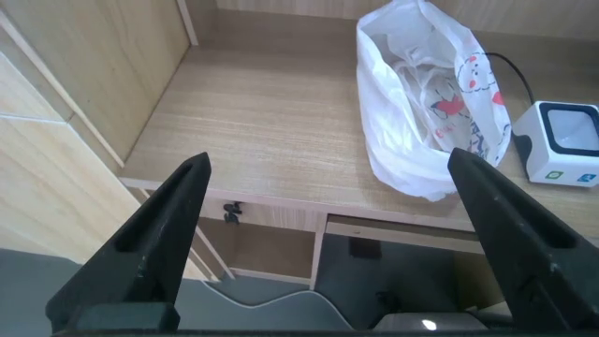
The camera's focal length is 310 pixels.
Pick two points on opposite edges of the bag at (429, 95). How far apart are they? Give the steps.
Real size ≈ 19.2 cm
Endpoints: (362, 119), (493, 73)
Size in the image = √((493 - 362)² + (119 - 73)²) = 139 px
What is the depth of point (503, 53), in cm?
62.2
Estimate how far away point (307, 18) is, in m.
0.672
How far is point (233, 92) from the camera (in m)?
0.544
